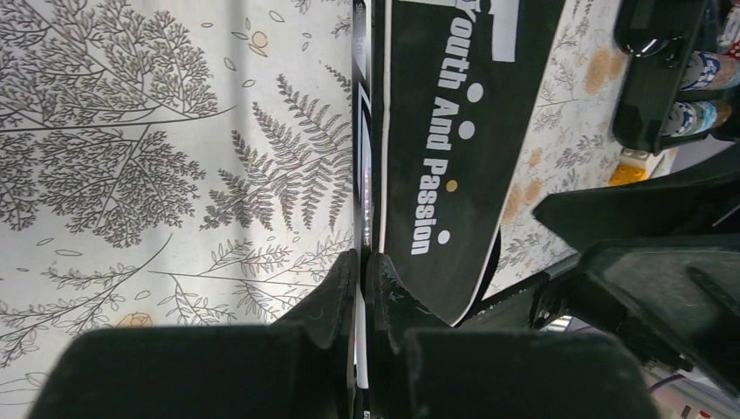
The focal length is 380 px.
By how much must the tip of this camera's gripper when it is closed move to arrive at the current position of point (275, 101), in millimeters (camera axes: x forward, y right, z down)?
(47, -49, -77)

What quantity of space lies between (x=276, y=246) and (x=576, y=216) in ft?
0.536

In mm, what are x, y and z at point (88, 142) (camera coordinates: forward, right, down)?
(155, -119, -30)

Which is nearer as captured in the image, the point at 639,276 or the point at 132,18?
the point at 639,276

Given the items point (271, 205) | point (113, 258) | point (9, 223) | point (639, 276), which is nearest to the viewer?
point (639, 276)

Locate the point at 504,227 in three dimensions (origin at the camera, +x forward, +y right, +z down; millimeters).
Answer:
(380, 135, 14)

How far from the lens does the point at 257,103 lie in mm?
192

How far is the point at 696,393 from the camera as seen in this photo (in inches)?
27.62

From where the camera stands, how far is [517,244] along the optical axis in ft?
1.338

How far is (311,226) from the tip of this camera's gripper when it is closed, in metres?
0.096

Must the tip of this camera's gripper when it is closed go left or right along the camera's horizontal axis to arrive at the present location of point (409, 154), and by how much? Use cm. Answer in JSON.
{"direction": "right", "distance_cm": 2.6}

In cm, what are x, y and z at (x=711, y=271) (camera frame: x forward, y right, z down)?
(12.7, 11.6, 2.0)

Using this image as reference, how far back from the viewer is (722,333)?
0.450ft

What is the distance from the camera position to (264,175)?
20.7 cm

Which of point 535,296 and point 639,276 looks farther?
point 535,296

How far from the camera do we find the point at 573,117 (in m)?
0.388

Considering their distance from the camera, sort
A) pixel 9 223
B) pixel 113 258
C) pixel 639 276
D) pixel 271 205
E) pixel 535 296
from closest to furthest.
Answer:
pixel 639 276, pixel 9 223, pixel 113 258, pixel 271 205, pixel 535 296

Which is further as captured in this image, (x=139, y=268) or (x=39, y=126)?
(x=139, y=268)

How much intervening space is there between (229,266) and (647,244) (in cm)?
19.6

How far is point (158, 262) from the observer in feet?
0.619

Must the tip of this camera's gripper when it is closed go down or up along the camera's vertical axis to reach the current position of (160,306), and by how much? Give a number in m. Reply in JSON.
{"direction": "down", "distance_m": 0.031}

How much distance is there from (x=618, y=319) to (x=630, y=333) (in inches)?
0.96

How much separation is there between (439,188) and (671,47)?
1.077 ft

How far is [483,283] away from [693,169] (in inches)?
8.24

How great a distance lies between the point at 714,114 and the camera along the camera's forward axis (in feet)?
1.502

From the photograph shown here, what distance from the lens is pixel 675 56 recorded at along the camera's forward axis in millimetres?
382

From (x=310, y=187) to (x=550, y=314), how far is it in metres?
0.424
